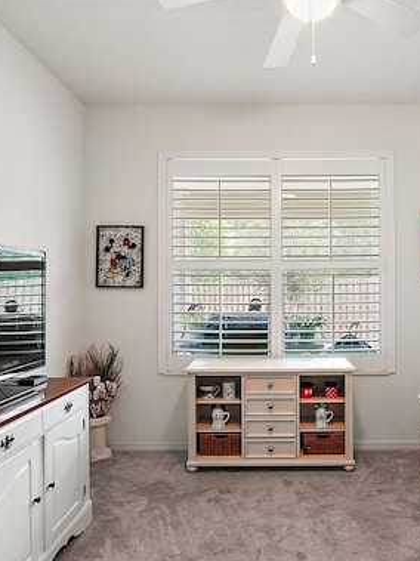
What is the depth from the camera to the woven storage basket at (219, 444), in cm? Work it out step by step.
Edge pixels: (196, 444), (241, 444)
Physical size across the view ≈ 31.3 cm
Apparent size = 241 − 196 = 45 px
Focal length ≈ 480 px
Distance = focal length × physical size / apparent size = 480 × 31.3 / 45 = 333.9 cm
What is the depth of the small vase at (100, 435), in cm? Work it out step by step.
Edge pixels: (100, 417), (101, 460)
Physical size across the view ≈ 32.8 cm
Apparent size = √((101 − 100)² + (460 − 417)²) = 43 px
Distance = focal length × physical size / apparent size = 480 × 32.8 / 43 = 366.1 cm
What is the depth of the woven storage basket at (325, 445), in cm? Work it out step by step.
Edge pixels: (300, 444), (345, 444)
Physical size across the view ≈ 31.7 cm
Apparent size = 345 − 300 = 45 px
Distance = focal length × physical size / apparent size = 480 × 31.7 / 45 = 338.1 cm
